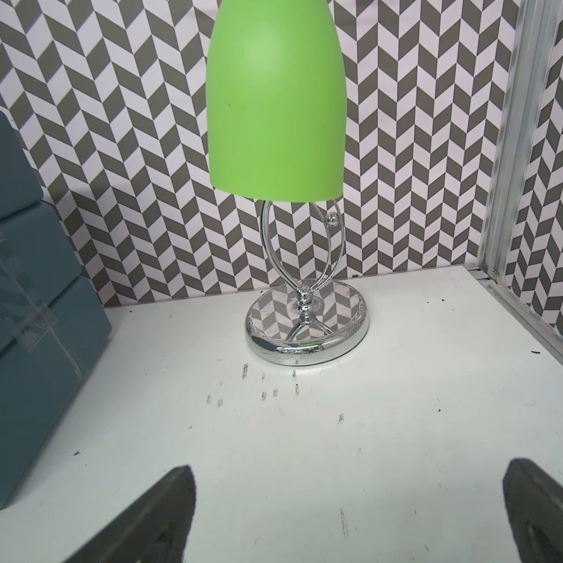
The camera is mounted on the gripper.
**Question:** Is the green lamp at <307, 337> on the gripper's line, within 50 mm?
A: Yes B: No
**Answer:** B

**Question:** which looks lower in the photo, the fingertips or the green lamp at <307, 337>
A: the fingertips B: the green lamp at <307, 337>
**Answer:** A

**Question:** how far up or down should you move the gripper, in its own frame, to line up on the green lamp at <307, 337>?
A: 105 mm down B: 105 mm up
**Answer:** A

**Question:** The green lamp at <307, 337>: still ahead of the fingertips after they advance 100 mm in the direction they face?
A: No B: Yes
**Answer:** B

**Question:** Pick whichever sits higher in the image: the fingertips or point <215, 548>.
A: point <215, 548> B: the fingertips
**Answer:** B

